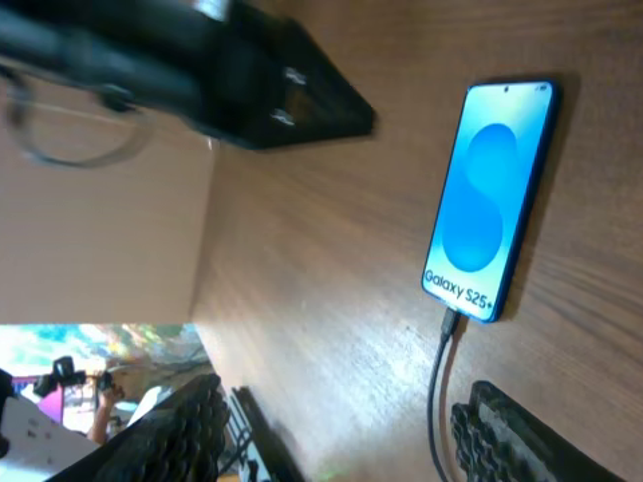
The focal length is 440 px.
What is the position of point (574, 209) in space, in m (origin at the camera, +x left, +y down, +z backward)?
(-0.148, -0.019, -0.246)

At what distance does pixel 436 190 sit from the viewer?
34.6 cm

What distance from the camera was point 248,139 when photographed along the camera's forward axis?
0.217 metres

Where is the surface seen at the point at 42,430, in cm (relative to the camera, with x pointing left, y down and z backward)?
(20.1, 13.7, -32.3)

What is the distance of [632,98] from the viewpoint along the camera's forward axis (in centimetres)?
22.2

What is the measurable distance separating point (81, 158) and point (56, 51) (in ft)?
2.224

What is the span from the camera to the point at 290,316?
55.2 cm

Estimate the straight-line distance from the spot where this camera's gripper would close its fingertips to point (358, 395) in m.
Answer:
0.341

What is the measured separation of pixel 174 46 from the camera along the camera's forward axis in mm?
206

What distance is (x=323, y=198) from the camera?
0.502 meters

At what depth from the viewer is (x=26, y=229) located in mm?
795

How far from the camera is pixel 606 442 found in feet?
0.724

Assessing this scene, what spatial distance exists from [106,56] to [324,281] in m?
0.328

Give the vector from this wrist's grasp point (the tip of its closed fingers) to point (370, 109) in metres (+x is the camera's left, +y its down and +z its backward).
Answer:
(-0.024, -0.112, -0.159)

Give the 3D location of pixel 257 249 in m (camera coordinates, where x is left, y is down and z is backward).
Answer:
(0.095, 0.013, -0.662)

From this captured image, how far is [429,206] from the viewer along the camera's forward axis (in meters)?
0.351

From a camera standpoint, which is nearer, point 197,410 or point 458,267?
point 197,410

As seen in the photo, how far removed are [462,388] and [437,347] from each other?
37 mm

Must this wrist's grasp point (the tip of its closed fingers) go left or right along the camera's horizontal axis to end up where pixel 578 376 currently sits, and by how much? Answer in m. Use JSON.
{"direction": "right", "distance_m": 0.140}

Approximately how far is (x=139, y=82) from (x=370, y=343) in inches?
11.49

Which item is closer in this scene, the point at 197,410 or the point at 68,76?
the point at 197,410

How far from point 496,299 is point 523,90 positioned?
0.136m

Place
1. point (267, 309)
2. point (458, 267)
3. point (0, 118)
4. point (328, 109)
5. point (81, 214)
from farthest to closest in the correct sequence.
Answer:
point (81, 214) > point (0, 118) > point (267, 309) > point (458, 267) > point (328, 109)

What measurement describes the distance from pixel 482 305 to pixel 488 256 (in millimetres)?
34

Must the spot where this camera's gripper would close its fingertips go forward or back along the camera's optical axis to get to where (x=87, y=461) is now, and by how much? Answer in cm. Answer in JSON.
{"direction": "back", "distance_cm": 3.5}

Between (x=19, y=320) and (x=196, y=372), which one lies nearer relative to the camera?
(x=19, y=320)

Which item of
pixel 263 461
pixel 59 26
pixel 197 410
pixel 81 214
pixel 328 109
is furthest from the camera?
pixel 81 214
